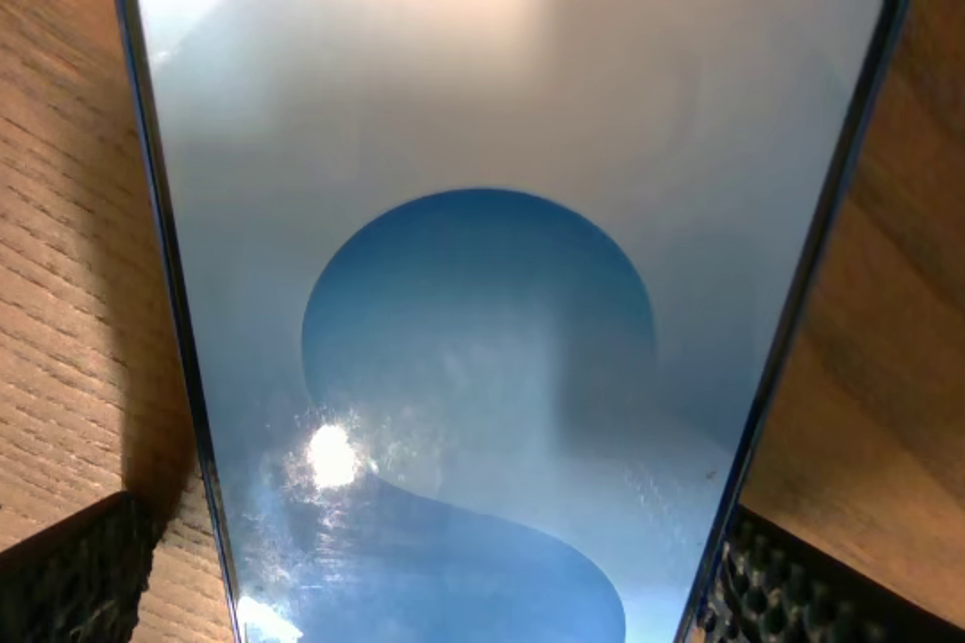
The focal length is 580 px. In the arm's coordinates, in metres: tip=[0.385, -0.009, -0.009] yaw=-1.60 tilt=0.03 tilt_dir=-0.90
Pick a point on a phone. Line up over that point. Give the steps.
Phone: pixel (492, 358)
Spot straight below the gripper: (418, 527)
Error right in the image ≈ 0.009 m
Error up in the image ≈ 0.035 m
Image right, in the arm's axes = (cos(yaw), sin(yaw)) = (cos(-1.60), sin(-1.60)) = (-0.029, -1.000)
Image up, in the arm's axes = (-sin(yaw), cos(yaw)) = (1.000, -0.029)
Move = error right × image right + error up × image up = 0.009 × (-0.029, -1.000) + 0.035 × (1.000, -0.029) = (0.035, -0.010) m
Target = tip + move = (0.385, -0.009) + (0.035, -0.010) = (0.420, -0.019) m
Distance to move = √(0.035² + (-0.010)²) = 0.036 m
Lined up before moving (within 0.02 m)? 0.036 ≥ 0.02, so no
